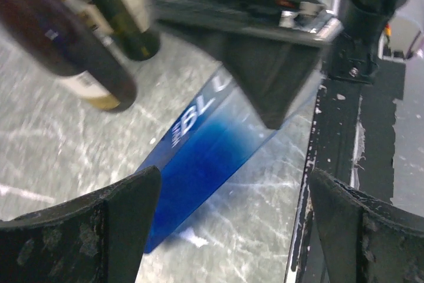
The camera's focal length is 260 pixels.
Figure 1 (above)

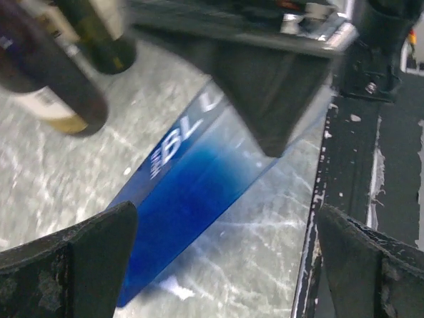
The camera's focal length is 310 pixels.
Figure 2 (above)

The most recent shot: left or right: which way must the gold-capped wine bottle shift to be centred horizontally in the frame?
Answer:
right
